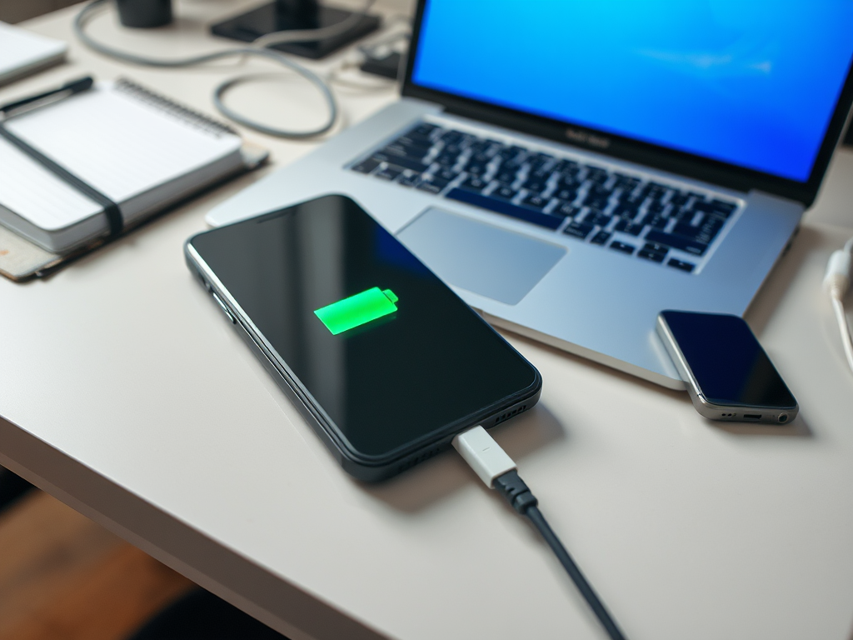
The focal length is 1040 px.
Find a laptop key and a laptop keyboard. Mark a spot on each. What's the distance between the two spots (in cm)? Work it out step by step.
Laptop key: at (505, 208), depth: about 58.6 cm
Laptop keyboard: at (555, 193), depth: about 60.1 cm
Difference in the image plane: about 3.1 cm
Depth difference = 60.1 - 58.6 = 1.5 cm
Straight-line distance = sqrt(difference in the image plane^2 + depth difference^2) = sqrt(3.1^2 + 1.5^2) = 3.4 cm
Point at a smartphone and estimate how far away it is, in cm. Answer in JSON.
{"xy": [361, 332], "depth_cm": 48.0}
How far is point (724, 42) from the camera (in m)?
0.59
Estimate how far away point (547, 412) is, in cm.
48.3
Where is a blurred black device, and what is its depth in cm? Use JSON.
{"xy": [725, 368], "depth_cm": 48.6}
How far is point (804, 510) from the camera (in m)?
0.45
